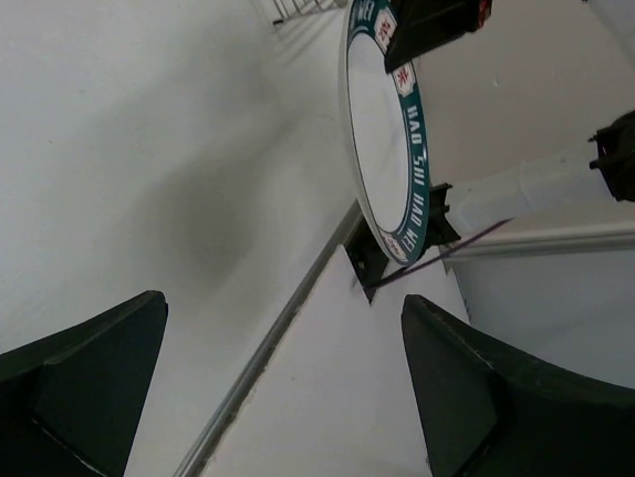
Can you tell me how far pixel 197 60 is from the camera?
0.45 metres

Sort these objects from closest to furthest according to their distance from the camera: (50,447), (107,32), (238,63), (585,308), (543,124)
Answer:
(50,447)
(107,32)
(238,63)
(543,124)
(585,308)

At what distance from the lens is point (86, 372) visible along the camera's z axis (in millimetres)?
94

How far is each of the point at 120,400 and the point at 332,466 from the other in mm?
533

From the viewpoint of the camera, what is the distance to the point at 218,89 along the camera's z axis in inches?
18.46

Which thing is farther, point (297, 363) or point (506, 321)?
point (506, 321)

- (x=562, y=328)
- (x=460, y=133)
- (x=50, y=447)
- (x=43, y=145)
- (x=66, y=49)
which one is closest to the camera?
(x=50, y=447)

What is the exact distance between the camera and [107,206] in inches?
13.63

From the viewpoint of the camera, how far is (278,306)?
516 mm

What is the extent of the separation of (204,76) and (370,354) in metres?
0.47

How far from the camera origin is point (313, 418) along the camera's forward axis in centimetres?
54.3

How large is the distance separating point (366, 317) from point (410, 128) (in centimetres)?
39.2

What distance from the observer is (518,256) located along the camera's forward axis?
955 millimetres

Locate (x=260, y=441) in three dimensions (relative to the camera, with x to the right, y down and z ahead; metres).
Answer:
(-0.061, 0.218, 0.458)

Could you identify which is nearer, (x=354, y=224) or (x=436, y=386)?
(x=436, y=386)

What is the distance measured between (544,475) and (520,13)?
0.87 m

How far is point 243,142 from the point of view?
0.49m

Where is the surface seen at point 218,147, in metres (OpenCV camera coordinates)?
(-0.105, -0.096, 0.459)

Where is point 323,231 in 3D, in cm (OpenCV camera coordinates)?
(0.8, -0.9, 61.9)

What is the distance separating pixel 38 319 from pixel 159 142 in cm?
18.6

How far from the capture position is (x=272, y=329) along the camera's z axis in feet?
1.66

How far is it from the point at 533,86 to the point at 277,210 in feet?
1.90

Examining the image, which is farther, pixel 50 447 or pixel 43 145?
pixel 43 145
